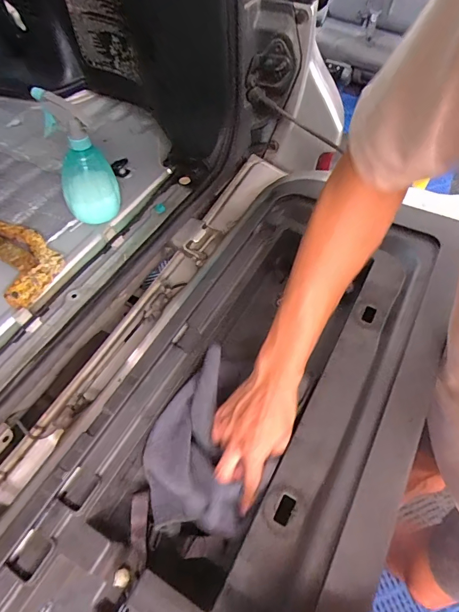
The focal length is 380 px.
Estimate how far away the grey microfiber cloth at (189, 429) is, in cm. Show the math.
Opposite edges: (215, 343), (215, 535)
True span ~ 23.4 cm
Span in the image = 535 - 343 = 192 px
Depth = focal length * true span / span in the image = 380 * 23.4 / 192 = 46.3 cm
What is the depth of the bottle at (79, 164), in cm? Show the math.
Opposite edges: (50, 91), (93, 225)
True span ~ 21.8 cm
Span in the image = sqrt((93 - 50)**2 + (225 - 91)**2) = 141 px
Depth = focal length * true span / span in the image = 380 * 21.8 / 141 = 58.8 cm
